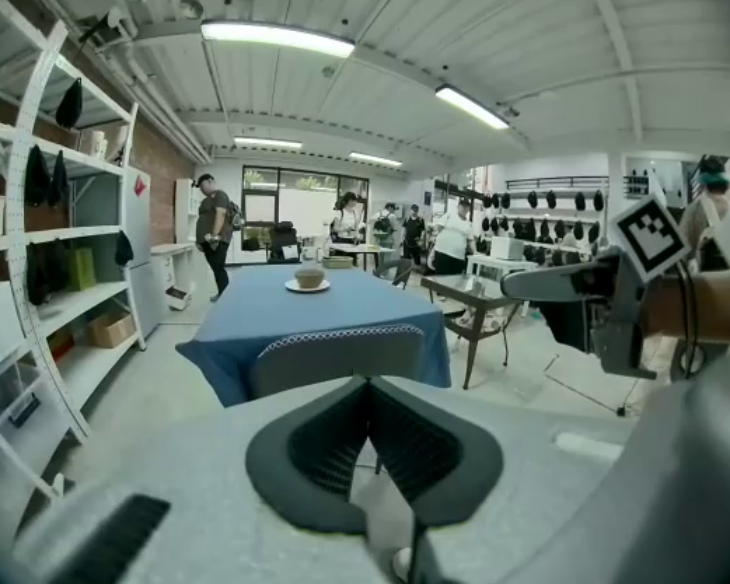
<question>Tell me whether point (189, 317) is closer to the camera than point (419, 334). True or false?</question>
<answer>False.</answer>
<question>What's the range from the camera to point (282, 369), in centimeters?</question>
<answer>Approx. 35.0 cm.</answer>
<question>In this picture, how far from the camera is point (279, 151), in centimeters?</question>
<answer>Approx. 435.5 cm.</answer>
<question>Give me the range from the camera to point (527, 380). Give it in centimeters.</question>
<answer>Approx. 135.2 cm.</answer>
<question>Point (310, 353) vs the bowl at (310, 276): is the first one farther from the camera? True or false?</question>
<answer>False.</answer>
